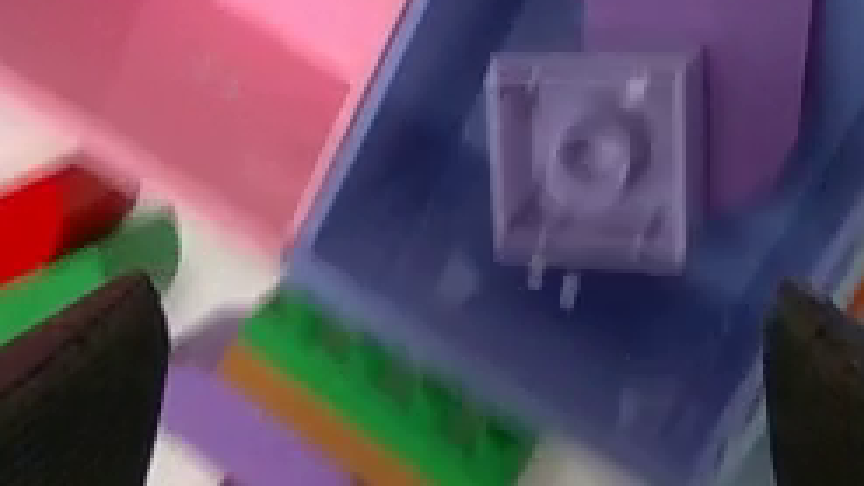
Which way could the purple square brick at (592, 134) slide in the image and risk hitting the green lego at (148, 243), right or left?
Left

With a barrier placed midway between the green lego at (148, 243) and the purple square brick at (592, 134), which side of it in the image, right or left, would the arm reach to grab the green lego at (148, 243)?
Left

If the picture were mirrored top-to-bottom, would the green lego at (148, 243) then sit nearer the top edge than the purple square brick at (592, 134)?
Yes

